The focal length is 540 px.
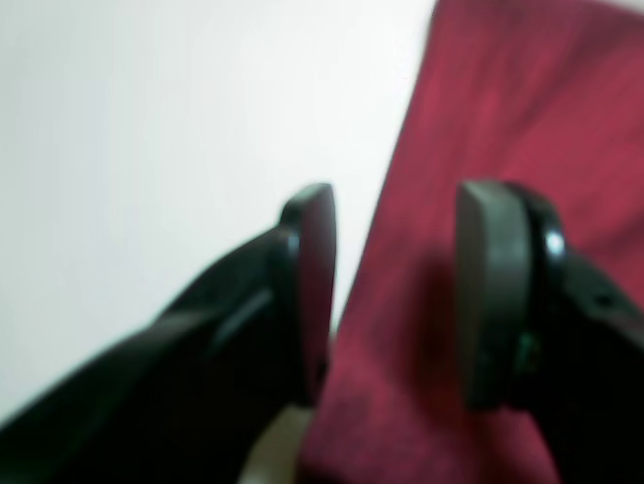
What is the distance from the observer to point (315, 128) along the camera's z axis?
0.513ft

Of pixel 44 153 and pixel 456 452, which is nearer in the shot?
pixel 456 452

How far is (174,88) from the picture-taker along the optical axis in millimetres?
172

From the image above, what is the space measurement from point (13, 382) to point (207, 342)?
0.329ft

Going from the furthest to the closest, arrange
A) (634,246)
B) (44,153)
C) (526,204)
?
(44,153) > (634,246) > (526,204)

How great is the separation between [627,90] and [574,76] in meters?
0.01

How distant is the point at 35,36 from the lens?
19.1cm

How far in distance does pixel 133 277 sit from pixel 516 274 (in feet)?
0.35

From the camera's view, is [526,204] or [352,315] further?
[352,315]

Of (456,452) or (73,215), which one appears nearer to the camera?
(456,452)

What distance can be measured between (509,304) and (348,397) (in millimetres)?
56

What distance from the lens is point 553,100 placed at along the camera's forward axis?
0.15m

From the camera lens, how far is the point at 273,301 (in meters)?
0.09

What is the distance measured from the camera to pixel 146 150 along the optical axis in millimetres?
166

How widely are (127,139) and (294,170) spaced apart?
0.172ft

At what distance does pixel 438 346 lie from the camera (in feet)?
0.42

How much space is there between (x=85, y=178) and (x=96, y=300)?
0.04 meters

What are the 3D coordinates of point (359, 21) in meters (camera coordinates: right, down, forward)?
(0.012, -0.068, 0.165)

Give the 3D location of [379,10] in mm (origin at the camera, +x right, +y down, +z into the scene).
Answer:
(18, -71, 165)

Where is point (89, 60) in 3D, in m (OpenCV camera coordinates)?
(-0.072, -0.057, 0.183)

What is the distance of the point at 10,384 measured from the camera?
0.15 metres

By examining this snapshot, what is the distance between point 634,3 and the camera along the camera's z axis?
0.483 ft

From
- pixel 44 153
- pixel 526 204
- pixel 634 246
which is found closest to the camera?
pixel 526 204
